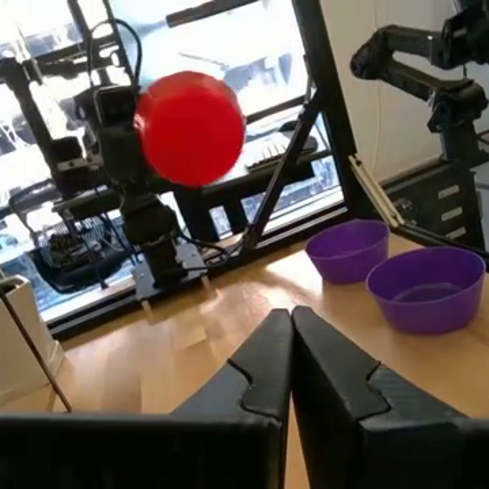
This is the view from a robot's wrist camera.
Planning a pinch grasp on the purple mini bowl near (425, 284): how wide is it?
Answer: 0.114 m
